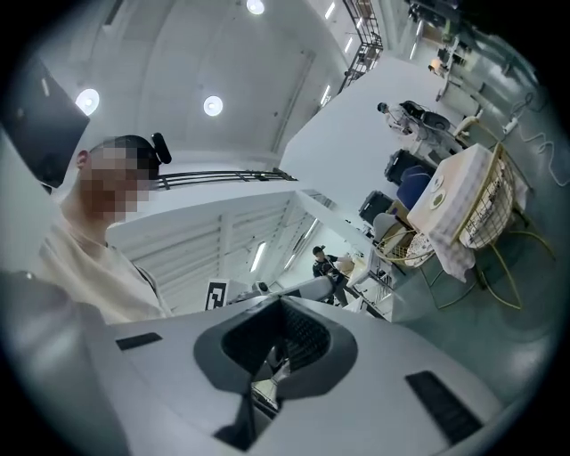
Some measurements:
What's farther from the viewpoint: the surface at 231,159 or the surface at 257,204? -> It would be the surface at 231,159.
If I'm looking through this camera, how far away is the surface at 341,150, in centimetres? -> Approximately 274 centimetres.
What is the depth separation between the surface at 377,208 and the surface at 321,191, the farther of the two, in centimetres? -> The surface at 321,191 is farther by 134 centimetres.
